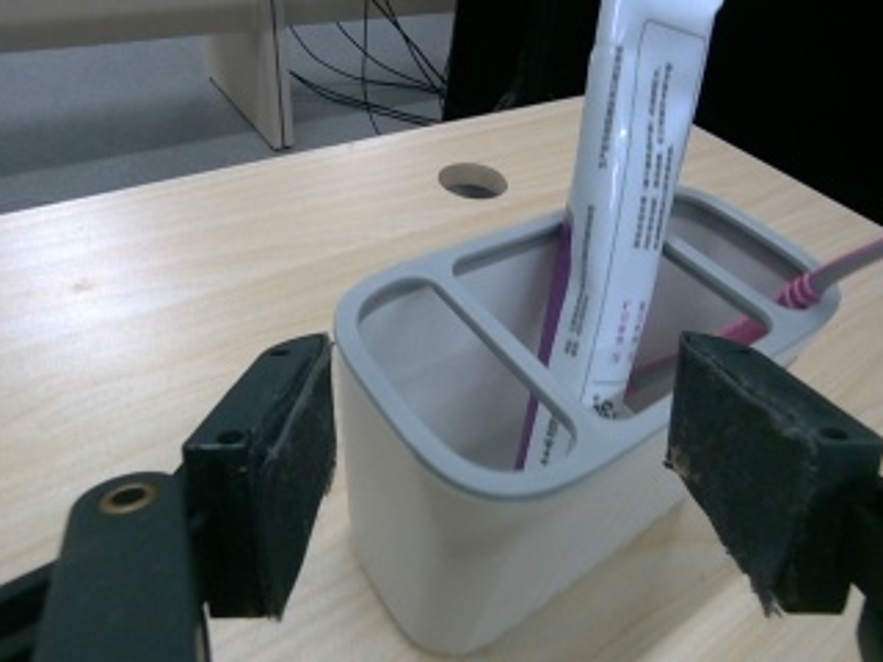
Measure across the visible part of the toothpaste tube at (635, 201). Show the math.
True span ~ 3.0 cm
Edge pixels: (573, 187), (670, 210)
Span in the image = sqrt((670 - 573)**2 + (210 - 187)**2) = 100 px
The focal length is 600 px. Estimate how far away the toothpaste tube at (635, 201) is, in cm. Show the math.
Distance = focal length * true span / span in the image = 600 * 3.0 / 100 = 18.0 cm
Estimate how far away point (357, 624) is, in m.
0.204
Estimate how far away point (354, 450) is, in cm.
16.7
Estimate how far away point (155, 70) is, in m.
1.944
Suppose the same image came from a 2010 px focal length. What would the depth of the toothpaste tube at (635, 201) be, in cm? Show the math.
Distance = focal length * true span / span in the image = 2010 * 3.0 / 100 = 60.3 cm
